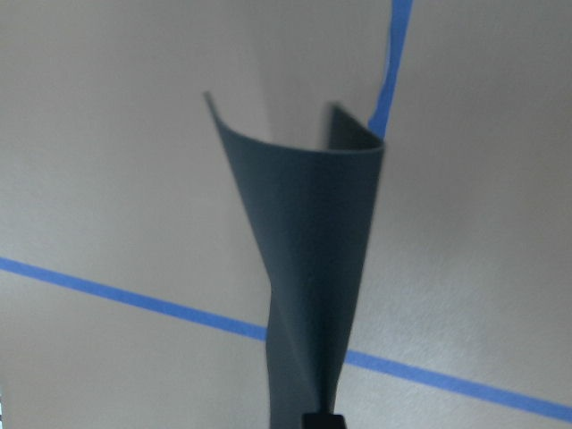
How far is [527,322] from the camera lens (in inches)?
9.19

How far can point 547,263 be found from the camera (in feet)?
0.734

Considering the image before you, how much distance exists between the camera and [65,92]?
268 millimetres

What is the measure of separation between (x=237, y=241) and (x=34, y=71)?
0.572 ft

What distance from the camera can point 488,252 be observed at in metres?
0.229

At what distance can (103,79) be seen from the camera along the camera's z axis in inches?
10.23

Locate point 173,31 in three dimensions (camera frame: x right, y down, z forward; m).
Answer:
(-0.066, -0.106, 0.241)

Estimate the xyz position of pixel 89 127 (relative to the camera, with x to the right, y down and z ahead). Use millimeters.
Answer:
(-129, -56, 271)

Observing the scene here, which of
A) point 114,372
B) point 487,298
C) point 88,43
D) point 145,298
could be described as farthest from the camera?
point 114,372

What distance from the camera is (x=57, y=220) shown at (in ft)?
0.970

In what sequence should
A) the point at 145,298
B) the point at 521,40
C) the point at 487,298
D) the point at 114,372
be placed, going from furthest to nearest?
the point at 114,372
the point at 145,298
the point at 487,298
the point at 521,40

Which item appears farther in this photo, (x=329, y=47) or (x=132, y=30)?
(x=132, y=30)

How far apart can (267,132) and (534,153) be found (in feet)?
0.470

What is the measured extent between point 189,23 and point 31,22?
0.110m

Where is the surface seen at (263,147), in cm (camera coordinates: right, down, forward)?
(-0.8, -2.3, 14.9)

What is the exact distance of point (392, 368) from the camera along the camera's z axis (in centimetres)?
25.6

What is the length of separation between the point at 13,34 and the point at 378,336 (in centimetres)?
30.3

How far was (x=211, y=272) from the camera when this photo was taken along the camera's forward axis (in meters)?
0.275

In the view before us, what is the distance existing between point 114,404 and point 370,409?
201mm

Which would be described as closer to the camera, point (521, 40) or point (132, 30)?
point (521, 40)

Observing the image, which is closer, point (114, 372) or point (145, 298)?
point (145, 298)

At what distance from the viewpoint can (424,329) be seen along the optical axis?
247 mm

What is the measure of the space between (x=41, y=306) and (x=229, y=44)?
246mm
